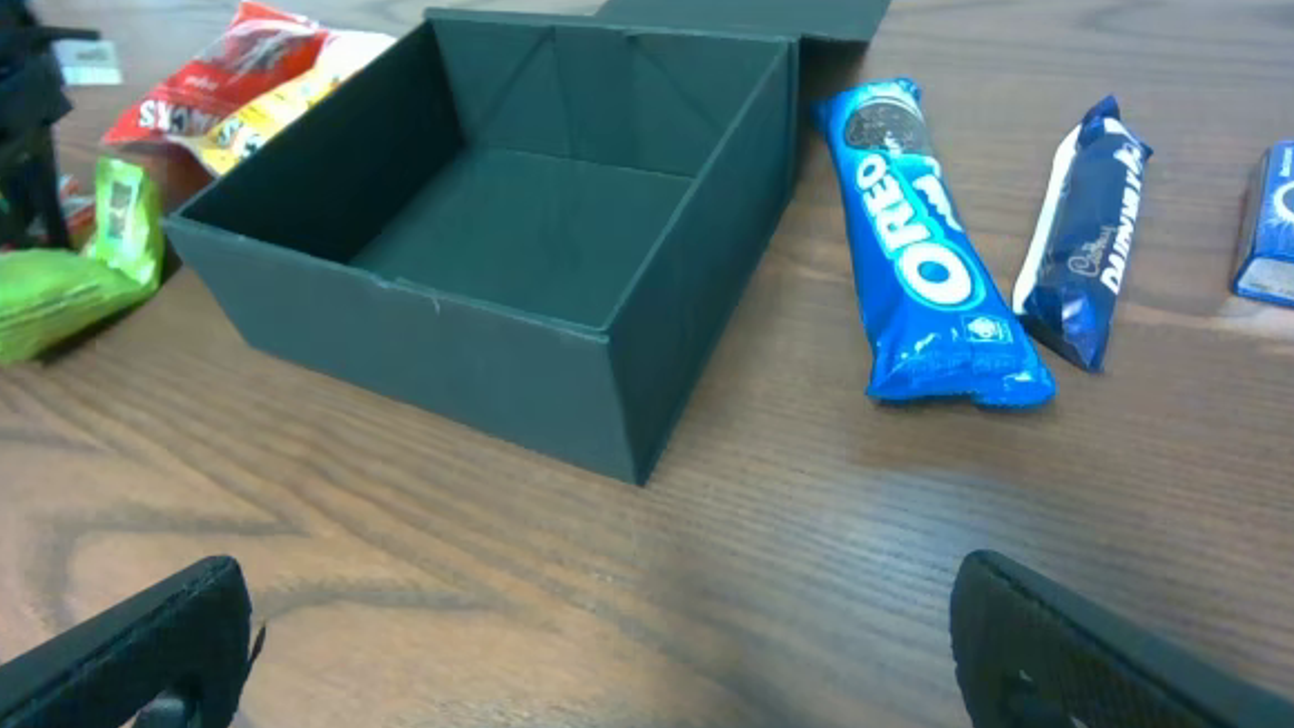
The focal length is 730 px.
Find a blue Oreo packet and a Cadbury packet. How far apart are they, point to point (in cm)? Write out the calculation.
Blue Oreo packet: pixel (955, 351), depth ≈ 24.0 cm
Cadbury packet: pixel (1074, 271), depth ≈ 26.0 cm
Gap across the image ≈ 6.1 cm
Depth gap = 26.0 − 24.0 = 2.0 cm
Total distance = √(gap across the image² + depth gap²) = √(6.1² + 2.0²) = 6.4 cm
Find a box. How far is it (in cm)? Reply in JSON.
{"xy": [1272, 257], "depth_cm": 25.9}
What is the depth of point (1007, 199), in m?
0.330
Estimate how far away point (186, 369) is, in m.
0.340
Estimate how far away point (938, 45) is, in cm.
43.2
